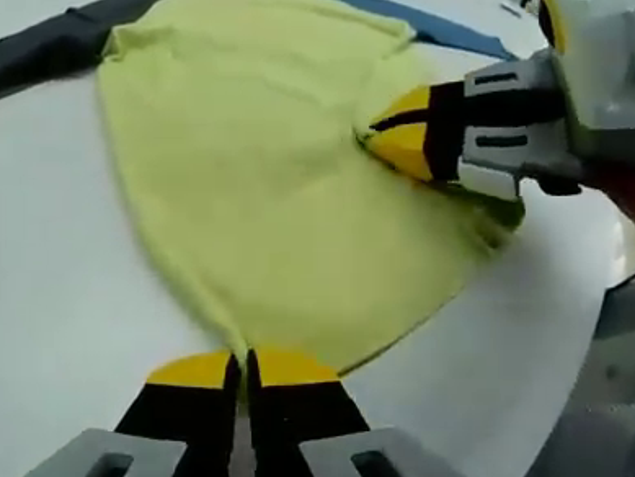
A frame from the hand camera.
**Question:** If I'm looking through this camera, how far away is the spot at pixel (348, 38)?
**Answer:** 290 mm.

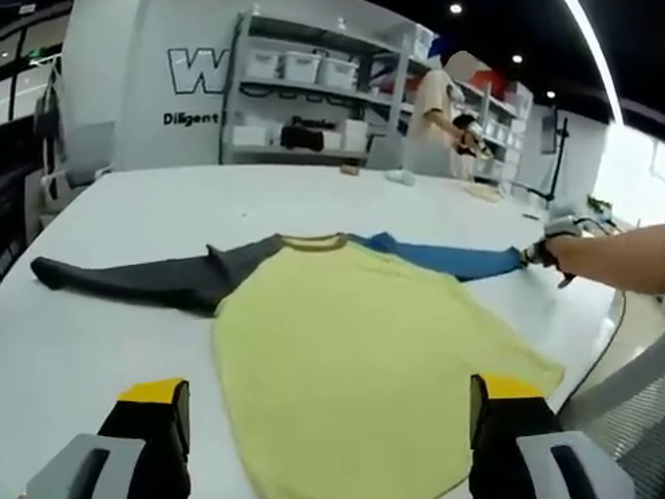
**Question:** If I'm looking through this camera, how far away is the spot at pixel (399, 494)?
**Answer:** 140 mm.

